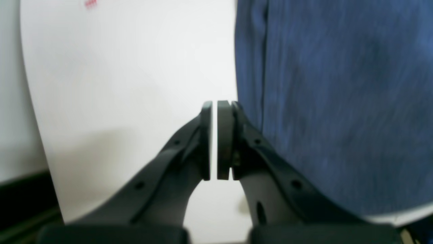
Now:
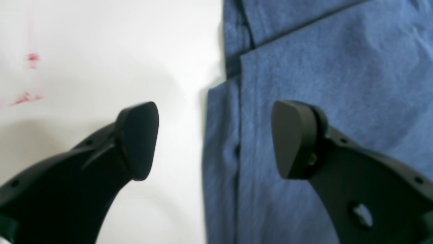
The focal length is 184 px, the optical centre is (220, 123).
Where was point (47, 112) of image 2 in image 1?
[135, 17]
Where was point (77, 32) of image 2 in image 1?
out of view
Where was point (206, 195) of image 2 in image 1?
[238, 69]
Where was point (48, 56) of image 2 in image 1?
out of view
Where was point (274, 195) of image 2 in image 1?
[300, 68]
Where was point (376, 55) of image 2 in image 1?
out of view
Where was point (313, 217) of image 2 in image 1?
[342, 90]
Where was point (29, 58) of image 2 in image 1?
out of view
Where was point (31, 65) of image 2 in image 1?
out of view
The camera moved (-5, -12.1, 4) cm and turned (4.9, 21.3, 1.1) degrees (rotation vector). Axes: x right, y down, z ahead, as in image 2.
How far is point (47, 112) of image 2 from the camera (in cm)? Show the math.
Match in image 1: (135, 17)
Lens distortion: small
Corrected for the turn = (135, 17) rotated by (-4.9, -21.3, -1.1) degrees = (35, 12)
Shift in y = 12 - 112 = -100 px
Pixels from centre = 12 - 123 = -111 px
Depth = (focal length · move down - pixels from centre · move ahead) / shift = (184 · (-12.1) - (-111) · 4) / (-100) = (-2226.4 - (-444)) / (-100) = -1782.4 / (-100) = 17.8 cm
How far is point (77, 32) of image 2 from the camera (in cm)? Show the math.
Match in image 1: out of view, so can't triangulate
Depth by eye ≈ 18.5 cm
